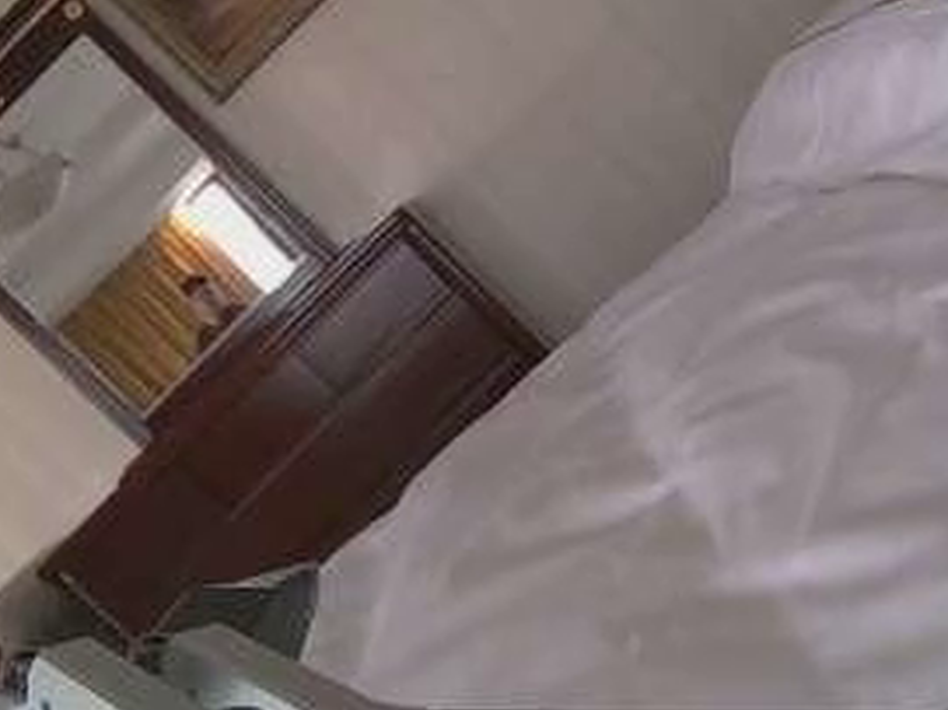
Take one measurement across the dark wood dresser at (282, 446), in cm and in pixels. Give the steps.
Actual span ≈ 112.9 cm
Endpoints: (108, 616), (464, 270)
Span in pixels = √((464 − 108)² + (616 − 270)²) = 496 px
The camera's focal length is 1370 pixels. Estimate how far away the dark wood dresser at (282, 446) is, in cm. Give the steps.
Depth = focal length × actual span / span in pixels = 1370 × 112.9 / 496 = 311.8 cm
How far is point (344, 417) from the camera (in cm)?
310.1
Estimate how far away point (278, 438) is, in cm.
309.6
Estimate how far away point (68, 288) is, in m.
3.44
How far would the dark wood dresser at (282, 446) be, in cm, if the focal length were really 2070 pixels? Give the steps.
Depth = focal length × actual span / span in pixels = 2070 × 112.9 / 496 = 471.2 cm
